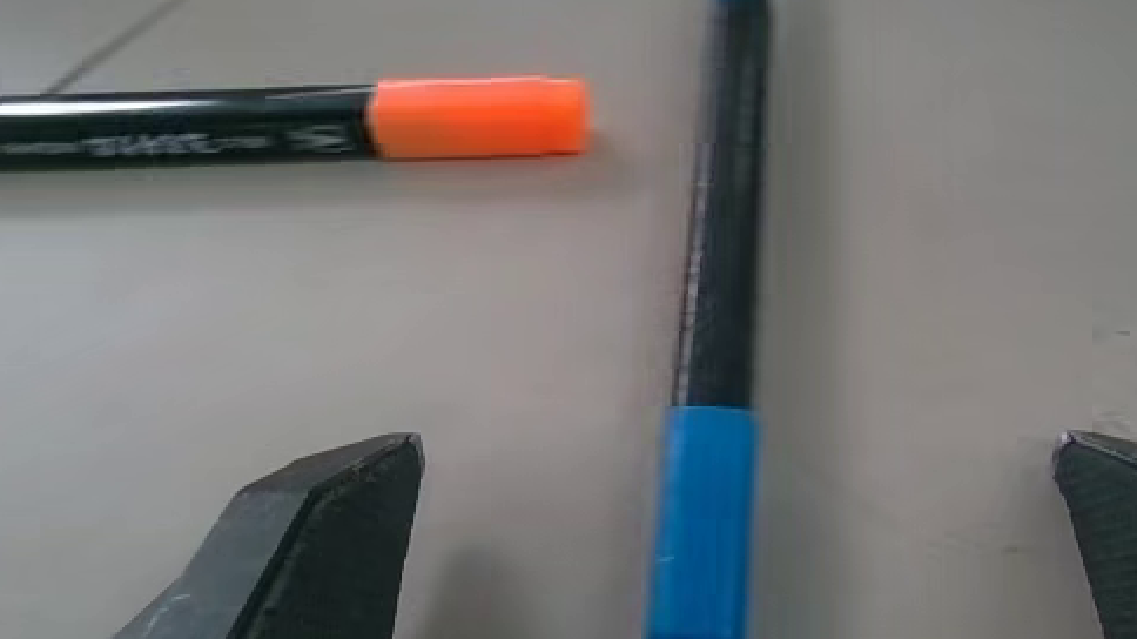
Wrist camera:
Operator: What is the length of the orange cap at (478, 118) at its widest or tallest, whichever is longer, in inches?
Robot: 1.4 in
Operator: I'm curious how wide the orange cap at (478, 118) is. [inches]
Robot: 0.5 in
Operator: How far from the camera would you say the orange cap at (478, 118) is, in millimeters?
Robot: 148 mm
